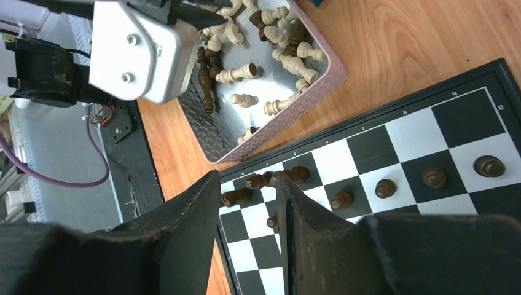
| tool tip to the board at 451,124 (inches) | 7 |
